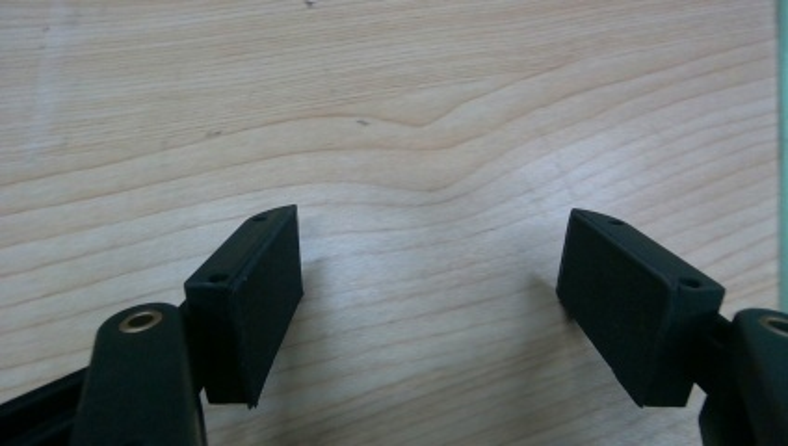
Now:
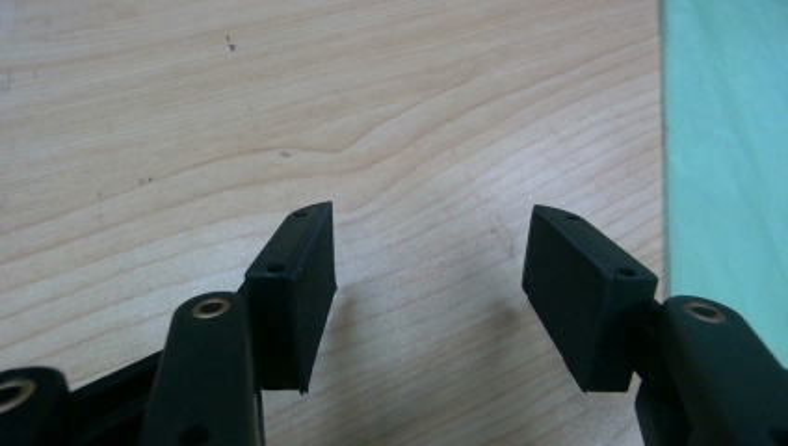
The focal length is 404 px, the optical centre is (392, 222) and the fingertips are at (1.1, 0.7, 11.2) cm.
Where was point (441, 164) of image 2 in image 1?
[532, 152]
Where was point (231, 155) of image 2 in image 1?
[305, 117]
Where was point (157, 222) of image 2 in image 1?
[223, 178]
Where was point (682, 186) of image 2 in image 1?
out of view
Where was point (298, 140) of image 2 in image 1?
[377, 109]
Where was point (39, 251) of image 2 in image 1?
[100, 196]
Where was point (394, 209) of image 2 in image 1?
[480, 194]
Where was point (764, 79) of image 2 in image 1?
out of view
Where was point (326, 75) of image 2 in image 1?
[409, 43]
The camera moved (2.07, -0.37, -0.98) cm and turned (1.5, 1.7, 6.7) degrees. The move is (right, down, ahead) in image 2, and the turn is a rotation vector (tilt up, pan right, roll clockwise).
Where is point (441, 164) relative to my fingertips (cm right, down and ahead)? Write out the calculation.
In image 1: (532, 152)
Lens distortion: small
Without the rotation = (532, 152) rotated by (-1.5, -1.7, -6.7) degrees = (510, 149)
Disparity in x = 510 - 441 = 69 px
Pixels from centre = 510 - 392 = 118 px
Depth = (focal length * move right - pixels from centre * move ahead) / disparity = (404 * 2.07 - 118 * (-0.98)) / 69 = (836.28 - (-115.64)) / 69 = 951.92 / 69 = 13.8 cm
Right of the camera = (x - centre x) * depth / focal length = (441 - 392) * 13.8 / 404 = 1.7 cm
Down from the camera = (y - centre y) * depth / focal length = (164 - 222) * 13.8 / 404 = -2.0 cm
From the fingertips = (right, down, depth) - fingertips = (1.7, -2.0, 13.8) - (1.1, 0.7, 11.2) = (0.6, -2.7, 2.6) cm
Between the fingers? no
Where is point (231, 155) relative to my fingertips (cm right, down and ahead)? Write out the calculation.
In image 1: (305, 117)
Lens distortion: small
Without the rotation = (305, 117) rotated by (-1.5, -1.7, -6.7) degrees = (282, 139)
Disparity in x = 282 - 231 = 51 px
Pixels from centre = 282 - 392 = -110 px
Depth = (focal length * move right - pixels from centre * move ahead) / disparity = (404 * 2.07 - (-110) * (-0.98)) / 51 = (836.28 - 107.8) / 51 = 728.48 / 51 = 14.3 cm
Right of the camera = (x - centre x) * depth / focal length = (231 - 392) * 14.3 / 404 = -5.7 cm
Down from the camera = (y - centre y) * depth / focal length = (155 - 222) * 14.3 / 404 = -2.4 cm
From the fingertips = (right, down, depth) - fingertips = (-5.7, -2.4, 14.3) - (1.1, 0.7, 11.2) = (-6.8, -3.1, 3.1) cm
Between the fingers? no
